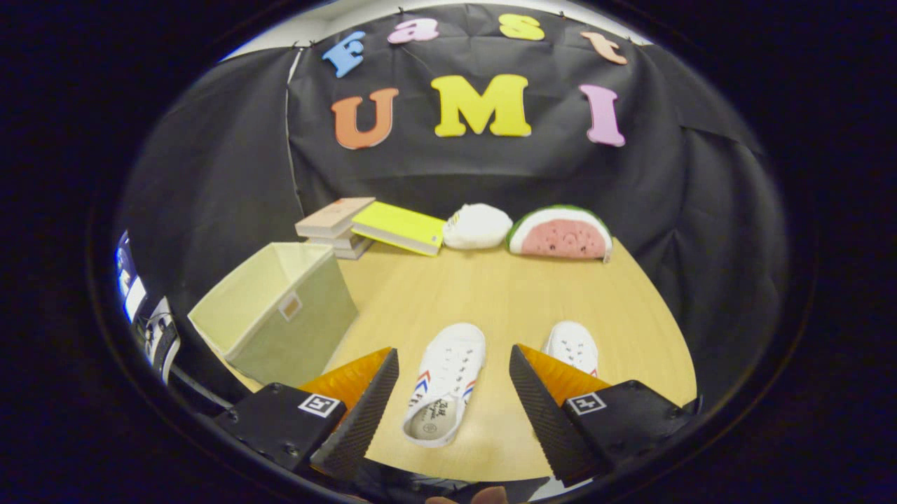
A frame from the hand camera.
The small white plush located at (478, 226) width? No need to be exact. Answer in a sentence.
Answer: The small white plush located at (478, 226) measures 189 millimetres across.
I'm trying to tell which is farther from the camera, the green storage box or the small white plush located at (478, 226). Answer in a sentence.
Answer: Comparing the small white plush located at (478, 226) and the green storage box, the more distant object is the small white plush.
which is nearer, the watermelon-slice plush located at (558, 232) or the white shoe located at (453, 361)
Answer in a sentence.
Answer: The watermelon-slice plush located at (558, 232) and the white shoe located at (453, 361) differ in depth, and the closer of them is the white shoe.
